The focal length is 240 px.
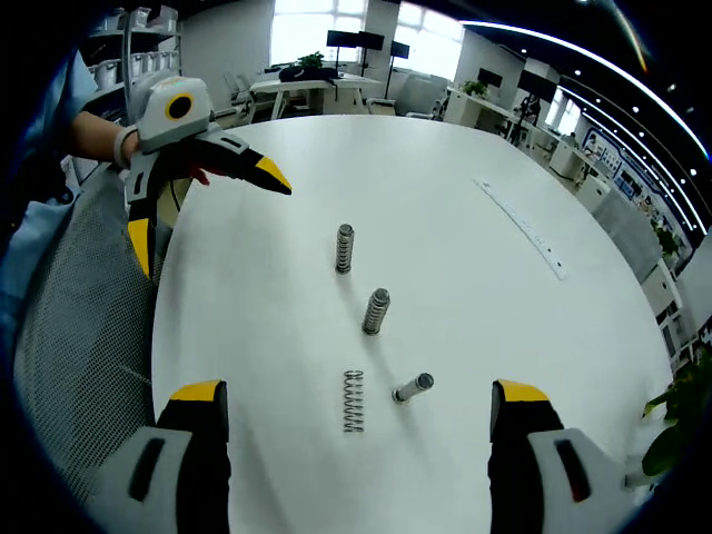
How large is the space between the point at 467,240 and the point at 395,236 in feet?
0.366

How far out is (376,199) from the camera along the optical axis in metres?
0.348

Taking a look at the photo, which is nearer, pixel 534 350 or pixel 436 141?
pixel 534 350

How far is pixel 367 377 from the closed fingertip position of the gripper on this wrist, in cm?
7.0

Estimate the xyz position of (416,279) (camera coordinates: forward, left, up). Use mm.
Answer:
(261, -63, -6)

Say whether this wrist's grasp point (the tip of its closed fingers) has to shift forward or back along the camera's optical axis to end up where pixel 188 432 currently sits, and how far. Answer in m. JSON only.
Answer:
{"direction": "back", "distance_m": 0.074}

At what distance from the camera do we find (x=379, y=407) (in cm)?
17.4

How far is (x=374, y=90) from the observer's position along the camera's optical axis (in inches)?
129.88

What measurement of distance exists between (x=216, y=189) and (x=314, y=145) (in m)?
0.243

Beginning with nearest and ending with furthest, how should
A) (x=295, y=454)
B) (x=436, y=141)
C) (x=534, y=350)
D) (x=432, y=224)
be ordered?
(x=295, y=454) < (x=534, y=350) < (x=432, y=224) < (x=436, y=141)

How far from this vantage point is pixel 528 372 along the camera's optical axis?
0.198 m

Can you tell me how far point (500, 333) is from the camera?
22.7 centimetres

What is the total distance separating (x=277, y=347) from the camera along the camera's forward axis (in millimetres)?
197

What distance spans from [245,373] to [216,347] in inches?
1.60

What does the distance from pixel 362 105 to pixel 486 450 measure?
2523 mm

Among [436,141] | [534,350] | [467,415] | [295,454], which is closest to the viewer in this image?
[295,454]

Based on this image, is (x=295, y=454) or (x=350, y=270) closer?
(x=295, y=454)

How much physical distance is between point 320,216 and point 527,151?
170.14 inches

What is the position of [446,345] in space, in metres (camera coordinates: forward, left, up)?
(0.215, -0.085, -0.070)

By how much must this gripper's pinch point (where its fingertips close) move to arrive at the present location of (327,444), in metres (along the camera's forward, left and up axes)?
(0.025, 0.031, -0.074)

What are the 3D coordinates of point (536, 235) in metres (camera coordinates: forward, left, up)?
(0.358, -0.343, 0.077)

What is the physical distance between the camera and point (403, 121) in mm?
668

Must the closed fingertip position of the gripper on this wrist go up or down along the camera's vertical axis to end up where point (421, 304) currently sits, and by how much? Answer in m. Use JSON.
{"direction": "up", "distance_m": 0.031}

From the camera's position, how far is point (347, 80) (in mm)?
1538

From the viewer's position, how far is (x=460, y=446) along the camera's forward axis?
15.3cm

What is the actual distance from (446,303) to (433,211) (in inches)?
6.47

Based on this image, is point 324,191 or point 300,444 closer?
point 300,444
